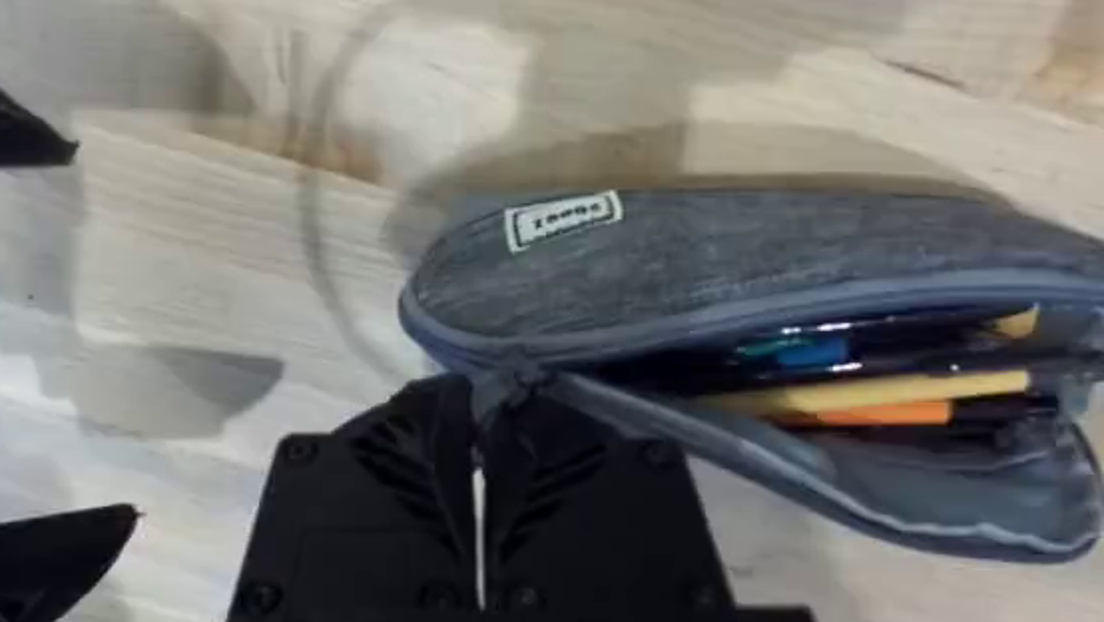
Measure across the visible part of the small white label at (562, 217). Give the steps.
Physical span ≈ 3.7 cm
Opposite edges: (507, 232), (621, 203)
Span in the image = sqrt((621 - 507)^2 + (232 - 203)^2) = 118 px
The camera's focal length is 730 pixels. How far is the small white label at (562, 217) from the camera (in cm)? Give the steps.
Depth = focal length * physical span / span in the image = 730 * 3.7 / 118 = 22.9 cm
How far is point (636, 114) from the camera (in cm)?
26.3
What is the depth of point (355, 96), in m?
0.27
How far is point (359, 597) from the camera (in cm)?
13.2
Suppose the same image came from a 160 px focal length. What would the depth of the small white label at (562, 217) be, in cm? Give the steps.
Depth = focal length * physical span / span in the image = 160 * 3.7 / 118 = 5.0 cm
